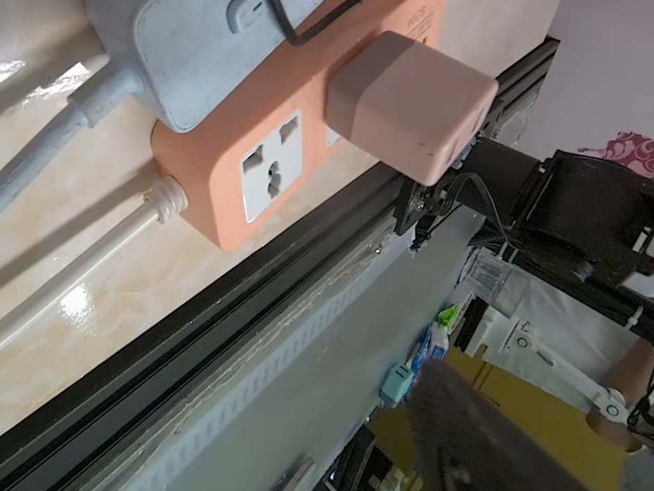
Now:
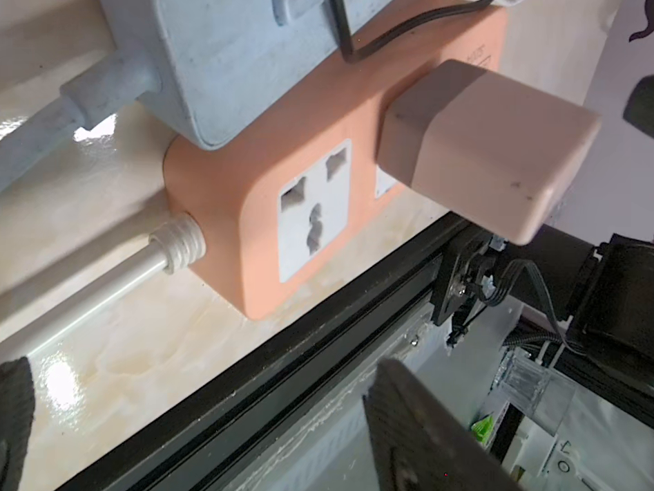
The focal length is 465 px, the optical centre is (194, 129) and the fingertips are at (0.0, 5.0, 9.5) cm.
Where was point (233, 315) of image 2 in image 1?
[212, 247]
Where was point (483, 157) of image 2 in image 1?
[400, 122]
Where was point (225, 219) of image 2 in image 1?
[199, 183]
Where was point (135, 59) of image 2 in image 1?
[122, 71]
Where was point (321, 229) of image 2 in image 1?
[280, 179]
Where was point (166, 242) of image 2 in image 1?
[156, 201]
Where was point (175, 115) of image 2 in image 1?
[155, 109]
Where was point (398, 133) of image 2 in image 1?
[337, 101]
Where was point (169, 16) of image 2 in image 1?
[145, 46]
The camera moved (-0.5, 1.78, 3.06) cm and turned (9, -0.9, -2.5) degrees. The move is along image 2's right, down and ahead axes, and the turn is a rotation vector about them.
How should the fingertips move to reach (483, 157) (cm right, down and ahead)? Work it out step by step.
Same point in image 1: (400, 122)
Lens distortion: small
Corrected for the turn = (400, 122) rotated by (-9, 0.9, 2.5) degrees = (410, 205)
Disparity in x = 410 - 483 = -73 px
Pixels from centre = 410 - 194 = 216 px
Depth = (focal length * move right - pixels from centre * move ahead) / disparity = (465 * (-0.5) - 216 * 3.06) / (-73) = (-232.5 - 660.96) / (-73) = -893.46 / (-73) = 12.2 cm
Right of the camera = (x - centre x) * depth / focal length = (483 - 194) * 12.2 / 465 = 7.6 cm
Down from the camera = (y - centre y) * depth / focal length = (157 - 129) * 12.2 / 465 = 0.7 cm
From the fingertips = (right, down, depth) - fingertips = (7.6, 0.7, 12.2) - (0.0, 5.0, 9.5) = (7.6, -4.3, 2.7) cm
Would closing now pinch that exact spot? no
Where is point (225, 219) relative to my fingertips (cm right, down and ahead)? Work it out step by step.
Same point in image 1: (199, 183)
Lens distortion: small
Corrected for the turn = (199, 183) rotated by (-9, 0.9, 2.5) degrees = (203, 259)
Disparity in y = 259 - 219 = 40 px
Pixels from centre = 259 - 129 = 130 px
Depth = (focal length * move down - pixels from centre * move ahead) / disparity = (465 * 1.78 - 130 * 3.06) / 40 = (827.7 - 397.8) / 40 = 429.9 / 40 = 10.7 cm
Right of the camera = (x - centre x) * depth / focal length = (225 - 194) * 10.7 / 465 = 0.7 cm
Down from the camera = (y - centre y) * depth / focal length = (219 - 129) * 10.7 / 465 = 2.1 cm
From the fingertips = (right, down, depth) - fingertips = (0.7, 2.1, 10.7) - (0.0, 5.0, 9.5) = (0.7, -2.9, 1.2) cm
Would closing now pinch that exact spot? no
